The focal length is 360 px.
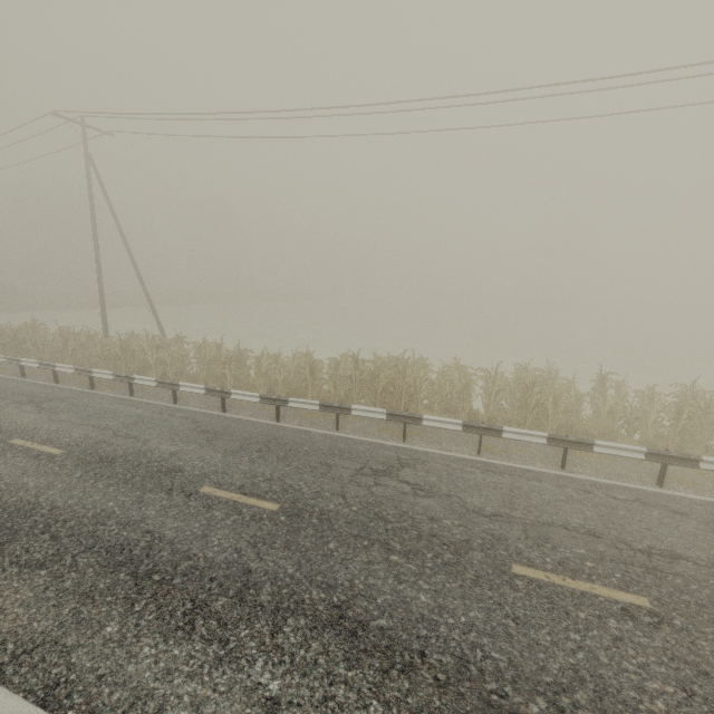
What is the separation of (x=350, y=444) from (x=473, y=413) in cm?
491

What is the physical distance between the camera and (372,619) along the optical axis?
15.2ft

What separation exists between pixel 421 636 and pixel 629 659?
244 centimetres

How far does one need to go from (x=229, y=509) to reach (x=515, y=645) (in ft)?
16.2

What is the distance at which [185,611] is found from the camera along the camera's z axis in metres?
4.71

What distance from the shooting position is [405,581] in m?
5.21

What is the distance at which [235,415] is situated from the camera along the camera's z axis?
11.3 m

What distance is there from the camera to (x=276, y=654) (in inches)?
166

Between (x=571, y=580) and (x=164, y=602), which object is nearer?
(x=164, y=602)

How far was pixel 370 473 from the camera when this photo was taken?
8.05 metres

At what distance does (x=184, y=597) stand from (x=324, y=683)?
225 cm

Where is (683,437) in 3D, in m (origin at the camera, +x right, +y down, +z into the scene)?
(8.75, 2.17, 9.57)

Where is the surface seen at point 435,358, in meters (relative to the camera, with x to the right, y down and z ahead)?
(5.18, 0.11, 23.50)

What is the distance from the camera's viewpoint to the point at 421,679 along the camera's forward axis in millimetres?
3982

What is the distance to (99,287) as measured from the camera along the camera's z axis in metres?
20.6

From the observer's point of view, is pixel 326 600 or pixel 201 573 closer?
pixel 326 600

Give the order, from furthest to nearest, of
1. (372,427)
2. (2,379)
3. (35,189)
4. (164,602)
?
(35,189) > (2,379) > (372,427) > (164,602)

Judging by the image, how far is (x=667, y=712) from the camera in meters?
3.73

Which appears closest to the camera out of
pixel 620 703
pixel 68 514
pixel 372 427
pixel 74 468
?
pixel 620 703

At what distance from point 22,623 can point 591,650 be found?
23.3ft

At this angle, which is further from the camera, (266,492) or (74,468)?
(74,468)
